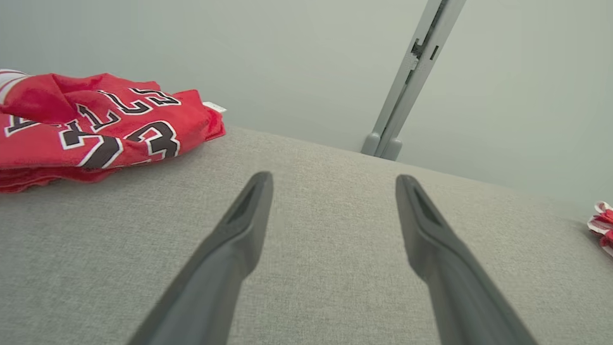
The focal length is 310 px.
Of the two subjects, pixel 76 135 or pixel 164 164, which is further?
pixel 164 164

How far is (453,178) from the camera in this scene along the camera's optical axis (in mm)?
498

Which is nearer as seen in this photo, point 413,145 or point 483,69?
point 483,69

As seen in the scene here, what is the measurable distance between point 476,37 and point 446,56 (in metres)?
0.078

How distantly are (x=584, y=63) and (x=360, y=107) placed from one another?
1.971 feet

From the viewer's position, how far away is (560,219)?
0.474 m

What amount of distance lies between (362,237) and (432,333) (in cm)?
10.6

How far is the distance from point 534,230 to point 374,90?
490 millimetres

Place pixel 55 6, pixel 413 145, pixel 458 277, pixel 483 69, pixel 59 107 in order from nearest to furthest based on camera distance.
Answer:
pixel 458 277
pixel 59 107
pixel 55 6
pixel 483 69
pixel 413 145

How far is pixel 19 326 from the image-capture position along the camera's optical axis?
189mm

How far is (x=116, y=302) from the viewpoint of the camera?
213 millimetres

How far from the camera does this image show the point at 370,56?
725mm

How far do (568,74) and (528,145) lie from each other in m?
0.221

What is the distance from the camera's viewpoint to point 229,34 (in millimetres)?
692

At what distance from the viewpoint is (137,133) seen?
0.294 m

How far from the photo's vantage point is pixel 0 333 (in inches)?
7.22

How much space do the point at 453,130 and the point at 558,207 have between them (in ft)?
1.230

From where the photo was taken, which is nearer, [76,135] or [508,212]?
[76,135]

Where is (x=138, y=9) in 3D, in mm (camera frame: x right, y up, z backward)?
(-358, 348, -657)

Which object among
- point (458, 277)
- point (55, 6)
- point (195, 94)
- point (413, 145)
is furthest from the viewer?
point (413, 145)

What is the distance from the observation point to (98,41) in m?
0.694

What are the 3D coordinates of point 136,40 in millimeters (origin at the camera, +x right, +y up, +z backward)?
(-379, 296, -695)

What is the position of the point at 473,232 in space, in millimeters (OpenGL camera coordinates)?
(208, -75, -369)
